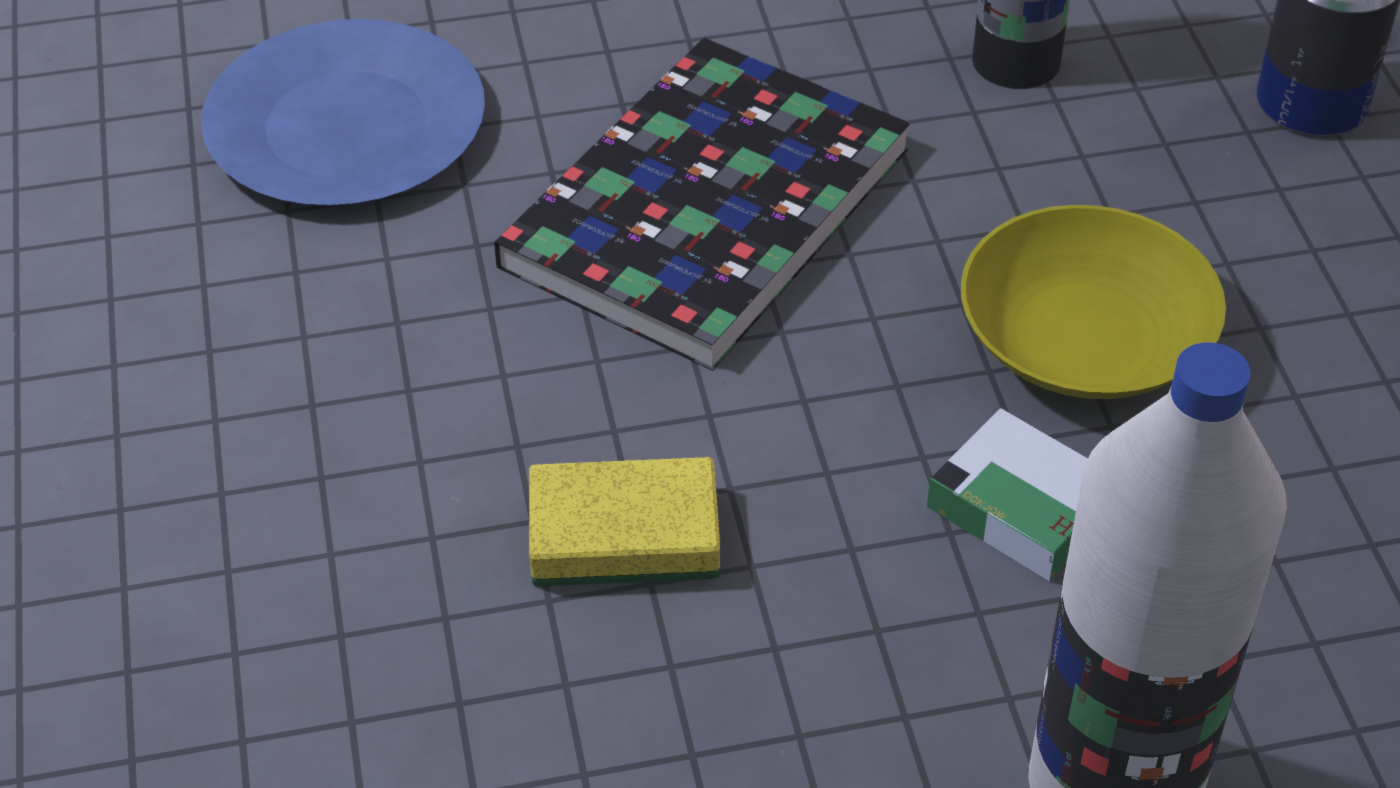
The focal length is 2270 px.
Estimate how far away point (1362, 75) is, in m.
1.45
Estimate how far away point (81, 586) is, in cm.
124.8
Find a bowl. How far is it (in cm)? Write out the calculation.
Position in the image: (1090, 299)
Opposite edges: (962, 302), (1224, 302)
Size in the image = 1224 - 962 = 262 px
True size ≈ 15.4 cm
Distance from the camera = focal length * true size / size in the image = 2270 * 15.4 / 262 = 133.4 cm
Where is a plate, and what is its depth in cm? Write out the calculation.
Position in the image: (342, 111)
Opposite edges: (201, 121), (483, 101)
Size in the image = sqrt((483 - 201)^2 + (121 - 101)^2) = 283 px
True size ≈ 18.4 cm
Distance from the camera = focal length * true size / size in the image = 2270 * 18.4 / 283 = 147.6 cm
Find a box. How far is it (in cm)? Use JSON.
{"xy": [1013, 492], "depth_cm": 125.5}
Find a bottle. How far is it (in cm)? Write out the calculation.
Position in the image: (1160, 587)
Opposite edges: (1068, 555), (1263, 591)
Size in the image = sqrt((1263 - 1068)^2 + (591 - 555)^2) = 198 px
True size ≈ 8.5 cm
Distance from the camera = focal length * true size / size in the image = 2270 * 8.5 / 198 = 97.4 cm
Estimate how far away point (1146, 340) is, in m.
1.36
